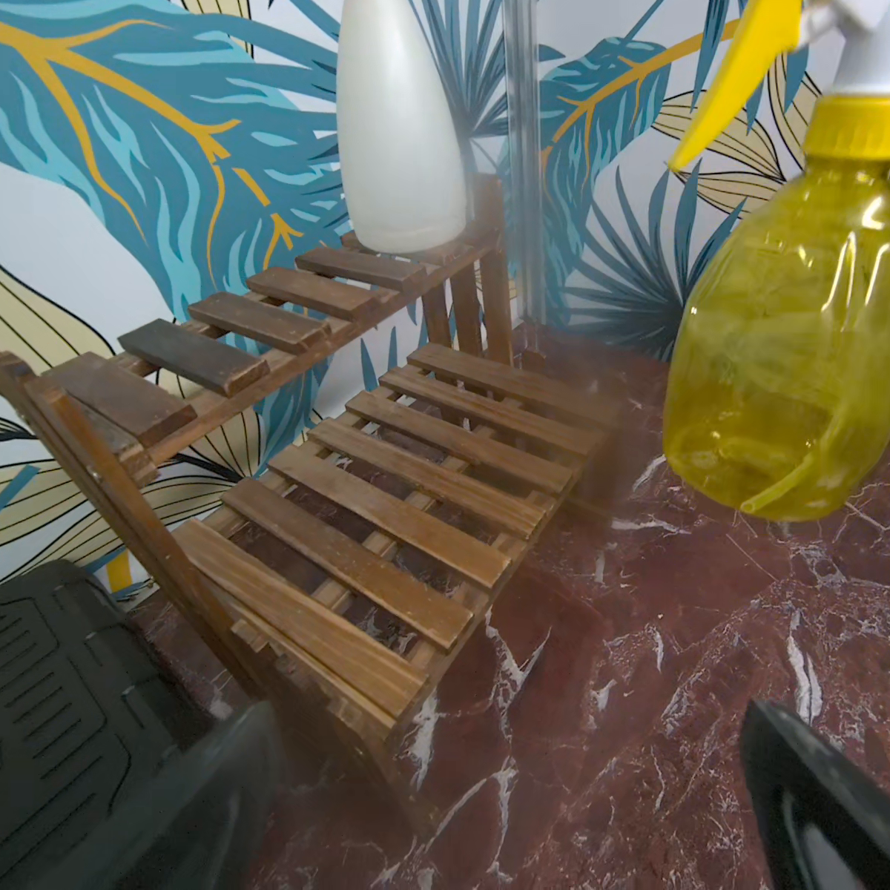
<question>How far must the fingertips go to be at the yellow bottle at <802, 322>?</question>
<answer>6.1in.</answer>
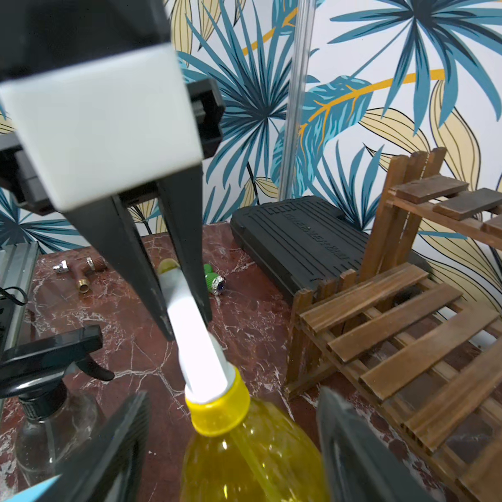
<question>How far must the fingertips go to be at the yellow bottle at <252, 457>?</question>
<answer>2.3in.</answer>
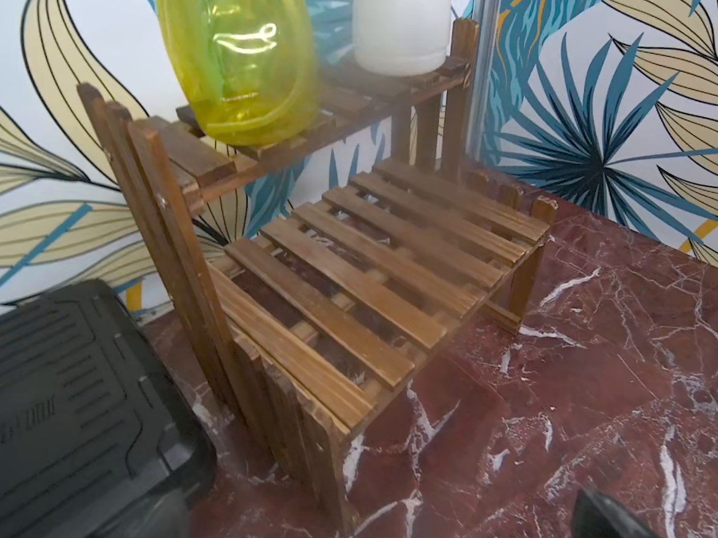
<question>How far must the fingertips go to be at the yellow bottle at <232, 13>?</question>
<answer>8.7in.</answer>
